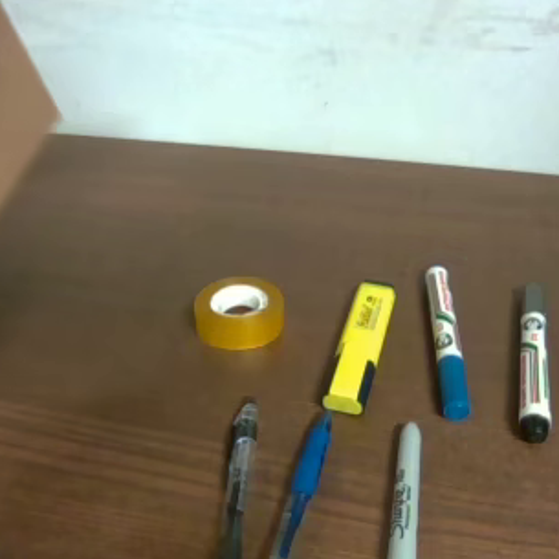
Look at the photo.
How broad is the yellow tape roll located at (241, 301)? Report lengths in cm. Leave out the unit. 5.4
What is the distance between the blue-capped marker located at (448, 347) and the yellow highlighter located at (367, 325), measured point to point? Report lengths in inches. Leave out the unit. 2.0
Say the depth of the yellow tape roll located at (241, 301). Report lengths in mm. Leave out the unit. 385
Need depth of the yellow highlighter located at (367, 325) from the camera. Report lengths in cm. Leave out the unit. 36.7
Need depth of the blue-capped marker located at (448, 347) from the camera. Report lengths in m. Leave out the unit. 0.349
